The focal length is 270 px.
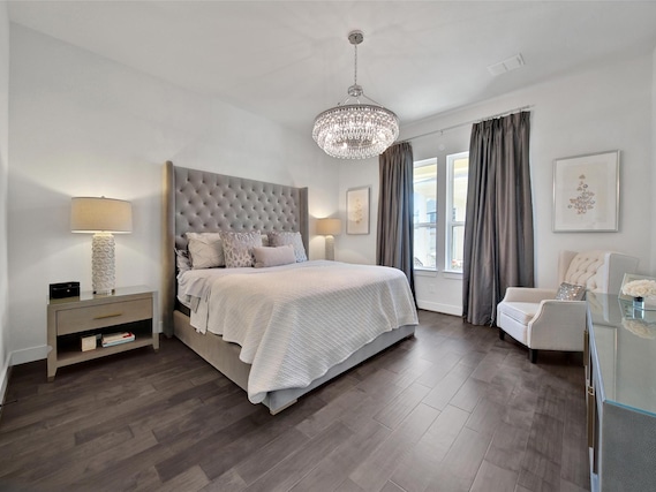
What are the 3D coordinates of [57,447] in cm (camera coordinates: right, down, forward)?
(-140, 105, 140)

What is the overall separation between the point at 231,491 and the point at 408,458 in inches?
33.3

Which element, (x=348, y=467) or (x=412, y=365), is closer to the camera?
(x=348, y=467)

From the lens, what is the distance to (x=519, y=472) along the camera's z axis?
1255 millimetres

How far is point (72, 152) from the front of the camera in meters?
2.50

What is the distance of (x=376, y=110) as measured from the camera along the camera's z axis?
2431mm

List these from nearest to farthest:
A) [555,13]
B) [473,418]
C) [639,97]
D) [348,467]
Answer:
[348,467] < [473,418] < [555,13] < [639,97]

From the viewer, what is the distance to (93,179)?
2.61 metres

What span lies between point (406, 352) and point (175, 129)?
3545mm

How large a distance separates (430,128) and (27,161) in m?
4.55

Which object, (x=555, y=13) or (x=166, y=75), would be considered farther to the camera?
(x=166, y=75)

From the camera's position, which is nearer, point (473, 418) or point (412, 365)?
point (473, 418)

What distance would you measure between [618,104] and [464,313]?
2.74m

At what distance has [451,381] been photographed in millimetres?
2067

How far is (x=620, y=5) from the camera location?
2.00 m

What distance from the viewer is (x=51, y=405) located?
68.8 inches

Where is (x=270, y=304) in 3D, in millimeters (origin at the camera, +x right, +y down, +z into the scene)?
(-363, 373, 1702)

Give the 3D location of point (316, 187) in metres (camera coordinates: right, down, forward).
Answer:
(-0.20, -1.05, 4.79)

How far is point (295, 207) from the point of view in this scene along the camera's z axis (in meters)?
4.35

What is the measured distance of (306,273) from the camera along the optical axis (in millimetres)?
2513

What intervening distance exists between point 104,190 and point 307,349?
2578 mm

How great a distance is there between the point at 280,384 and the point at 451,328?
96.8 inches

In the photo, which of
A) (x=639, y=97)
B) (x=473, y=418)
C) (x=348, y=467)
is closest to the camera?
(x=348, y=467)
